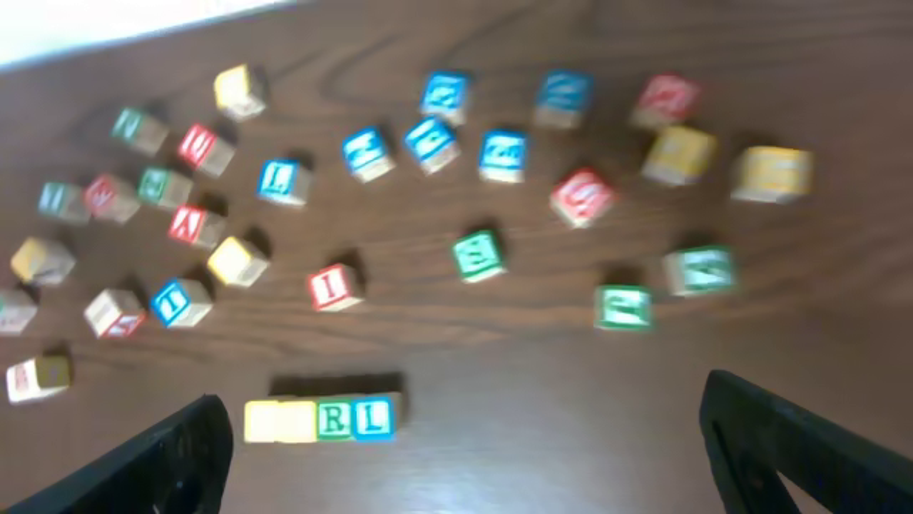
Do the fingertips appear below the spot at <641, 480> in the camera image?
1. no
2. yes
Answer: 1
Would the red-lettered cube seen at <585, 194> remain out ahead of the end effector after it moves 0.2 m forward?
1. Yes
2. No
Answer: 1
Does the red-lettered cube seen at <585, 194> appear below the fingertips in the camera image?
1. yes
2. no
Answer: 2
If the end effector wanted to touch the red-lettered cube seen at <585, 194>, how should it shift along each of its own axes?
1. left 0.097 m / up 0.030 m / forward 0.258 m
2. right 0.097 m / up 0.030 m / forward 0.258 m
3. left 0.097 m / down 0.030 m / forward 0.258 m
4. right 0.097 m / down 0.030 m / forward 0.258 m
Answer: 4
